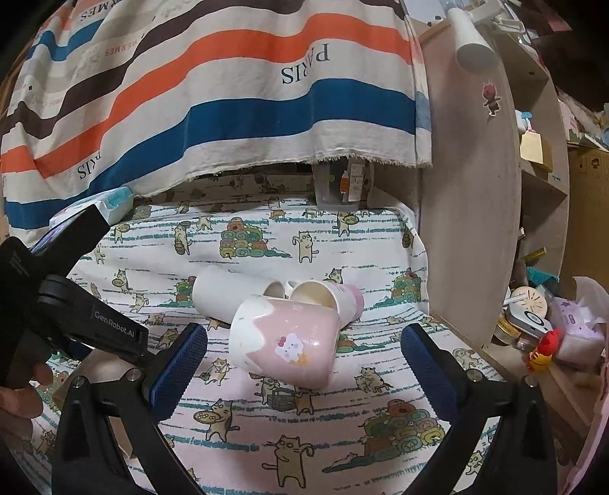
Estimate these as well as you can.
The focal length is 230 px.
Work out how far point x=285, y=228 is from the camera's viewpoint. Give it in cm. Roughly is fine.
36 centimetres
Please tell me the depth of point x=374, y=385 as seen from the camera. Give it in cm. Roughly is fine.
21 centimetres
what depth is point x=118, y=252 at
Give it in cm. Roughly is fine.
32 centimetres
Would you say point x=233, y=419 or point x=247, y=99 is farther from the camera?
Point x=247, y=99
